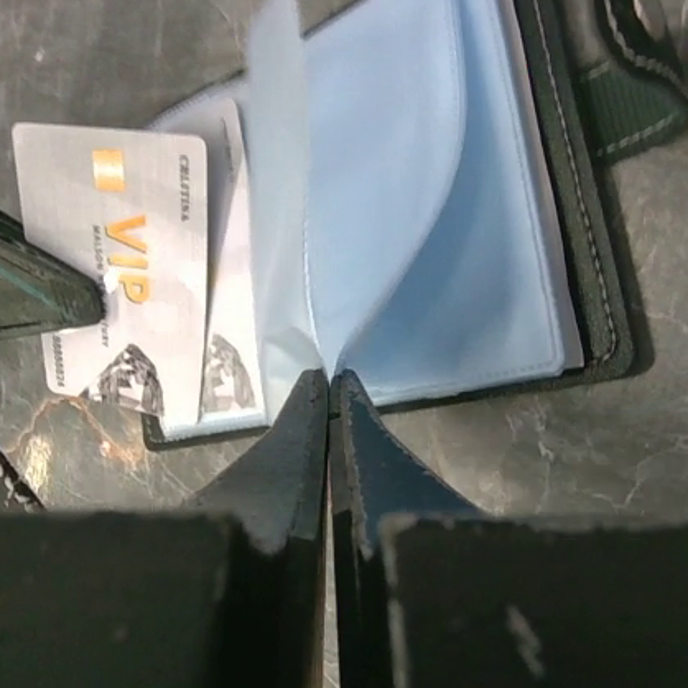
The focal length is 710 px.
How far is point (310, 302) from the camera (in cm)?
15.8
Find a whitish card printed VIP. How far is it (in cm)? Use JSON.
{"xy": [111, 181], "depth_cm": 19.4}
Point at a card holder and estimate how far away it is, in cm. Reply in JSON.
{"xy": [440, 285], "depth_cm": 13.9}
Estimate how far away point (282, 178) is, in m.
0.167
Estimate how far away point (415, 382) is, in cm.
14.7
